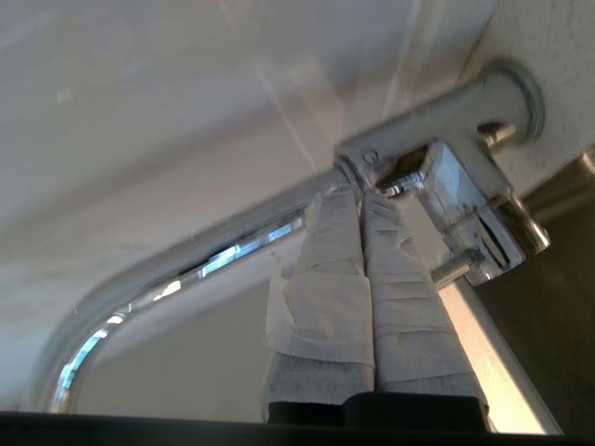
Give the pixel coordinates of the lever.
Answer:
[452,271]

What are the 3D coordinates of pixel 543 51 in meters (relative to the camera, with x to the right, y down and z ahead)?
(0.117, -0.082, 0.183)

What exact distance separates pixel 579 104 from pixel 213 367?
1.771ft

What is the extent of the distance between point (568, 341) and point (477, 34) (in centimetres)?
36.6

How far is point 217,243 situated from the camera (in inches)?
7.68

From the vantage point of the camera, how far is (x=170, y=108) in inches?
7.78

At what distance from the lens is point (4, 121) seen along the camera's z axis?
0.17 m

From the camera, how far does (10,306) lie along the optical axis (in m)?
0.30

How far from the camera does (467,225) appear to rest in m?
0.19

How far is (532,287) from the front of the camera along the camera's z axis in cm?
43.9

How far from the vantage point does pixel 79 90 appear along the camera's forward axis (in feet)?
0.55

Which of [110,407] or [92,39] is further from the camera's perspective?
[110,407]

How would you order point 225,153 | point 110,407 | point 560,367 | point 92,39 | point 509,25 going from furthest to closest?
point 110,407 → point 560,367 → point 225,153 → point 509,25 → point 92,39

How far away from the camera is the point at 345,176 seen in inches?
7.87

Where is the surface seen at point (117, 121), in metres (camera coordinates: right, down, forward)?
(-0.084, -0.047, 0.191)

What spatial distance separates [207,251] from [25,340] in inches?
11.08

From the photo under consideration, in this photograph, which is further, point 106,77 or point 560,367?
point 560,367

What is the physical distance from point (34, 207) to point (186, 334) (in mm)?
414
